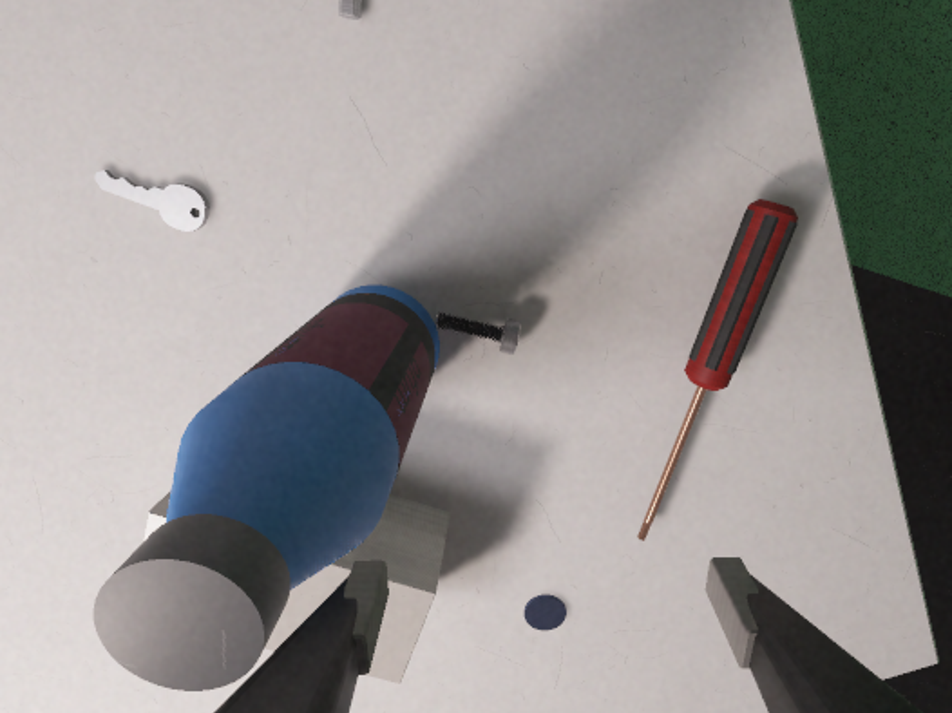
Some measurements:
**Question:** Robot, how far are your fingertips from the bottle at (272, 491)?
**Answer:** 6.1 centimetres.

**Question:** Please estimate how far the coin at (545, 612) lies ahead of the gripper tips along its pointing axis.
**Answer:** 13.7 centimetres.

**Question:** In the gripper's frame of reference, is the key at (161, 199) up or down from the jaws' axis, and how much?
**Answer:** Up: 6.3 centimetres.

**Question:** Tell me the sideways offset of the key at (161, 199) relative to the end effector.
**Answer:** Left: 14.6 centimetres.

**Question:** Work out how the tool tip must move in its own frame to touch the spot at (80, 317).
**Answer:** Left: 19.4 centimetres, then up: 1.3 centimetres, then forward: 14.7 centimetres.

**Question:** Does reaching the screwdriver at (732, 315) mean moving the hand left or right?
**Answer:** Right.

